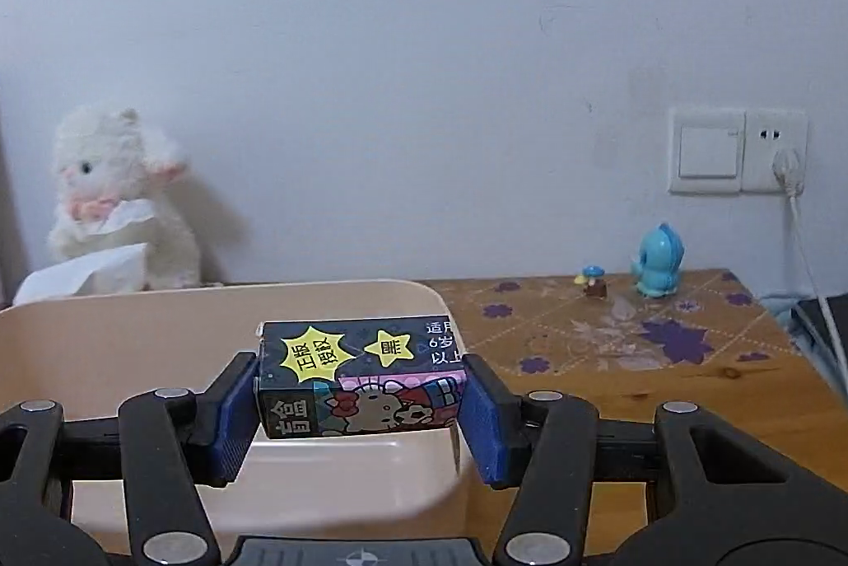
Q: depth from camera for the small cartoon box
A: That's 12.6 cm.
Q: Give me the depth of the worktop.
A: Estimated at 47.8 cm.
